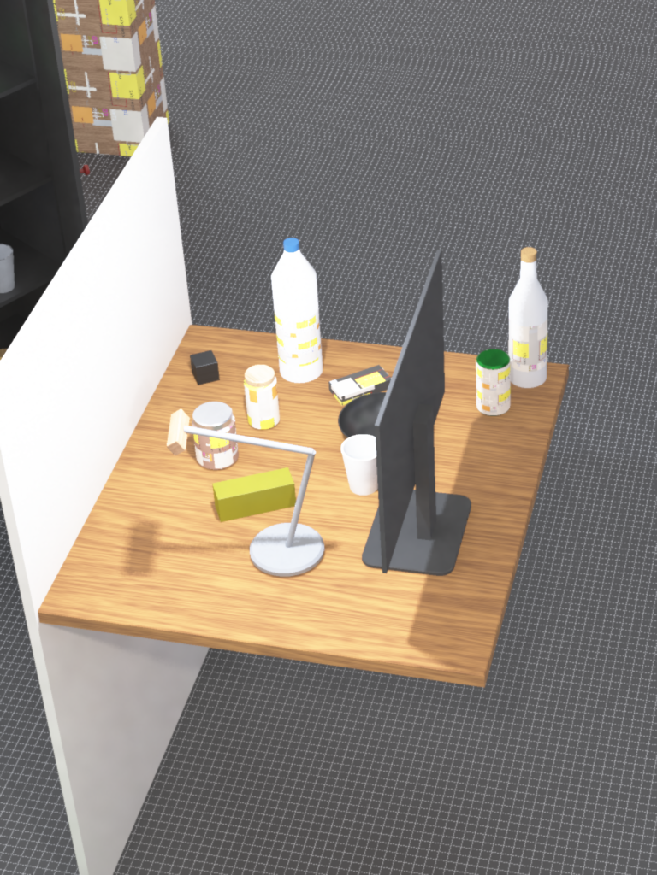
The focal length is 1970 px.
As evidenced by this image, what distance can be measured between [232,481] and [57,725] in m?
0.563

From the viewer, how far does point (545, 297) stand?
3841mm

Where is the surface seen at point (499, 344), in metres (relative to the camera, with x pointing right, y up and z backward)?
(0.476, 0.259, -5.486)

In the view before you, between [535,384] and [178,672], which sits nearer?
[535,384]

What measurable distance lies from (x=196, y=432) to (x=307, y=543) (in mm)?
325

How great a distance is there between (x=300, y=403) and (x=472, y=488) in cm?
43.5

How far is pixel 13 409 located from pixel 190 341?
2.901 feet

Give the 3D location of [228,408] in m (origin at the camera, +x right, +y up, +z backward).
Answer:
(-0.191, 0.056, -3.761)

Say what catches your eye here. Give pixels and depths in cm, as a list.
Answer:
- bottle (297, 315): 389.4 cm
- monitor (414, 454): 346.5 cm

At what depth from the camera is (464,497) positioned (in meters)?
3.672

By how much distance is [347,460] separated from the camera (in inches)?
144.03

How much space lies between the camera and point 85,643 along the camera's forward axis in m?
3.777

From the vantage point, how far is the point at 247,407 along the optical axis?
3.863m

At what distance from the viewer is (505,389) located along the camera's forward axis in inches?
151.15

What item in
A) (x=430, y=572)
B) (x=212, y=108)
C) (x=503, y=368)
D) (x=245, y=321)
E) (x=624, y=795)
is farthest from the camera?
(x=212, y=108)

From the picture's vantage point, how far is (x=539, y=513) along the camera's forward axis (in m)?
4.919

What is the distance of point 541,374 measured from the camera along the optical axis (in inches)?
154.87

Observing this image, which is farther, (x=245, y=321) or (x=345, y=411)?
(x=245, y=321)
